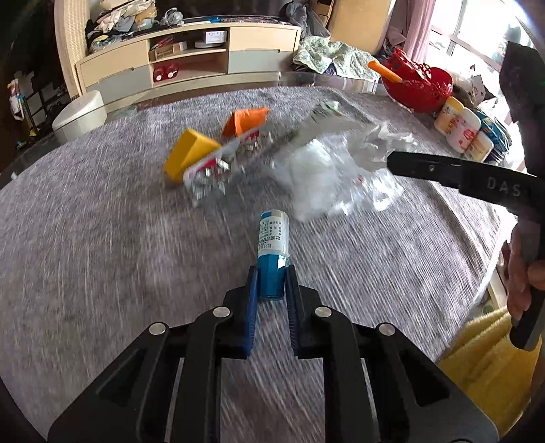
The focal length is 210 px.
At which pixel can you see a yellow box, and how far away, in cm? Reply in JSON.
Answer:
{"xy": [187, 153], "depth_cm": 14.2}

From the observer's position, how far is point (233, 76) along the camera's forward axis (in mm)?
1147

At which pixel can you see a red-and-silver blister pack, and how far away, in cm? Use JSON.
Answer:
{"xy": [218, 167], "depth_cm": 15.1}

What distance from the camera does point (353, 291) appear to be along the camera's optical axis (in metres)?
0.129

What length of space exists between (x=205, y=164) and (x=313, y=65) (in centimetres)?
144.4

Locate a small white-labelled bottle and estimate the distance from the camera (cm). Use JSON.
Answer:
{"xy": [273, 239], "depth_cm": 12.5}

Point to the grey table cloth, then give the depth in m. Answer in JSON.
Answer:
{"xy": [102, 239], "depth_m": 0.123}

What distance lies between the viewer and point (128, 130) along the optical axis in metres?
0.200

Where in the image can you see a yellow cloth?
(487,361)

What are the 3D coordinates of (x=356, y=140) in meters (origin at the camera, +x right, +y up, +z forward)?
(0.061, 0.057, 0.138)

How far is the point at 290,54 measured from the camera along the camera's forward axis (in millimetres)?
1121

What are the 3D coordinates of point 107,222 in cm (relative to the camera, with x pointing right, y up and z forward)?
(-13.5, -0.2, 13.2)

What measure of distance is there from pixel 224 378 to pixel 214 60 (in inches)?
67.46

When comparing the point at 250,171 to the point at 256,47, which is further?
the point at 256,47

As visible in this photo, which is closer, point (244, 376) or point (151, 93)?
point (244, 376)

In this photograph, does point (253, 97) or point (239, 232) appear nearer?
point (239, 232)

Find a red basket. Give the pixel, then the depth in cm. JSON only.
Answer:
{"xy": [422, 89], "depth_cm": 31.3}

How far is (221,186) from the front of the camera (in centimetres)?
16.1

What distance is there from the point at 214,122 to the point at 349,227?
187mm

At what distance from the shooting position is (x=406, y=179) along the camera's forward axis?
0.680 ft

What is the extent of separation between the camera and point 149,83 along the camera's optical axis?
936 mm

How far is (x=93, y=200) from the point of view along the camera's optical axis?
140mm

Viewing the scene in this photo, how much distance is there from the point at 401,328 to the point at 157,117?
0.336m
